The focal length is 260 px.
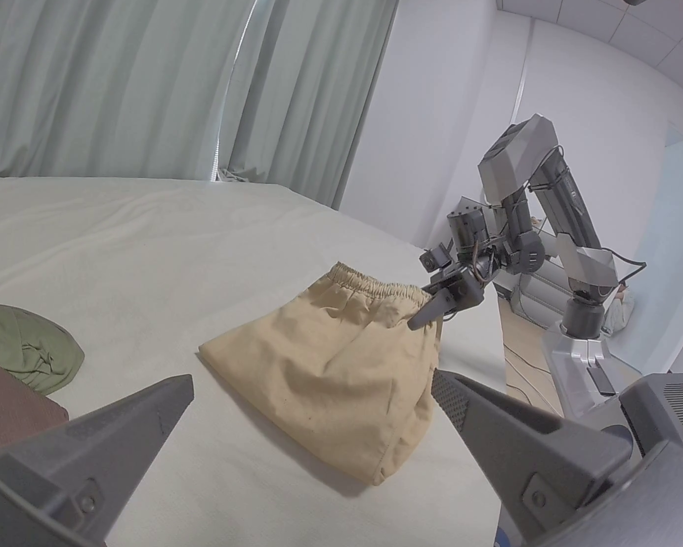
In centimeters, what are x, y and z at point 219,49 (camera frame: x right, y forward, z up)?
(-55.5, 86.1, 106.6)

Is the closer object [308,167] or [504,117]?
[308,167]

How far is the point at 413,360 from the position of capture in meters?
0.28

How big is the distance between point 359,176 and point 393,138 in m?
0.45

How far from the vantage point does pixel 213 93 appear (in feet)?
3.21

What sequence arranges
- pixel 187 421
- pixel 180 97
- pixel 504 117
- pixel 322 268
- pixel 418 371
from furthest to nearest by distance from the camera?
pixel 504 117 > pixel 180 97 > pixel 322 268 > pixel 418 371 > pixel 187 421

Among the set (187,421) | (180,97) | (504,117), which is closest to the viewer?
(187,421)

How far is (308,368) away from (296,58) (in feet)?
5.54

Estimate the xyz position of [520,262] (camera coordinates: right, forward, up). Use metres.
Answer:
(0.289, 0.373, 0.013)

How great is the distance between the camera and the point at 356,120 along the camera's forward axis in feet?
6.54

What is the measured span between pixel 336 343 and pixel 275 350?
0.242 ft

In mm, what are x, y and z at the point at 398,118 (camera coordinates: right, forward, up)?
(520, 1971, 1312)

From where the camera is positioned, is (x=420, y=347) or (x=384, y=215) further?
(x=384, y=215)

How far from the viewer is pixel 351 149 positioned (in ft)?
7.04

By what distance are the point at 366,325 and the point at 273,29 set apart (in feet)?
5.17

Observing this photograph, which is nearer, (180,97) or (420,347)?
(420,347)

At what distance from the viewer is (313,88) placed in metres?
1.47

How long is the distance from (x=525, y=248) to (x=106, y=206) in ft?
3.23

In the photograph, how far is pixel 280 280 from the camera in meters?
0.54

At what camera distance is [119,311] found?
0.927ft

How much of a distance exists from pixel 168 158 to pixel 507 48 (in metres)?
3.31

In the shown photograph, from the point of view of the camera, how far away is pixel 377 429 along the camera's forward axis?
0.752 ft

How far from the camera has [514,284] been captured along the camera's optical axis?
2462 mm
